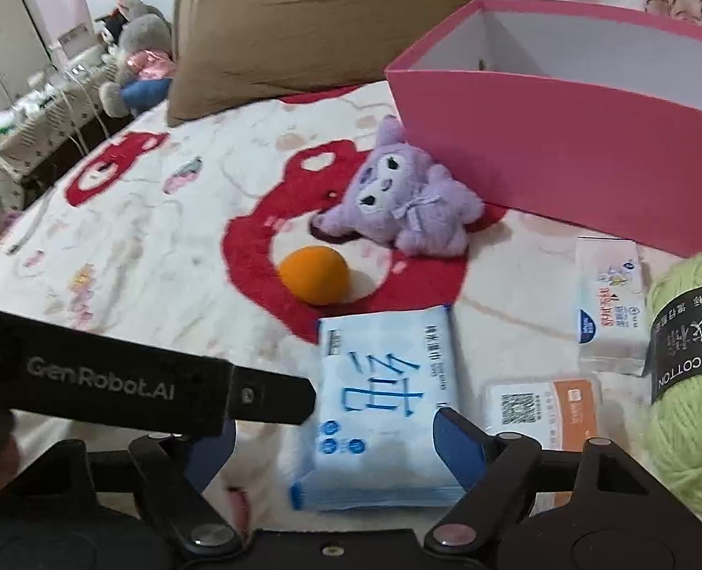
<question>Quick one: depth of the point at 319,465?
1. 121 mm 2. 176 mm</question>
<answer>2</answer>
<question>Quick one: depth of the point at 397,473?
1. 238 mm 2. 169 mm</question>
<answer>2</answer>
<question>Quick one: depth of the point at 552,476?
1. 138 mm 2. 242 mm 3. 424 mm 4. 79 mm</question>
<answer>4</answer>
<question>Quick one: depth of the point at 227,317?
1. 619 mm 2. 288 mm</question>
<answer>2</answer>
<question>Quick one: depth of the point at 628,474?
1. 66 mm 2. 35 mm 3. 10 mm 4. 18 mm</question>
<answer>1</answer>
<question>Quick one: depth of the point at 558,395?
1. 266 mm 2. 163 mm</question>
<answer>2</answer>
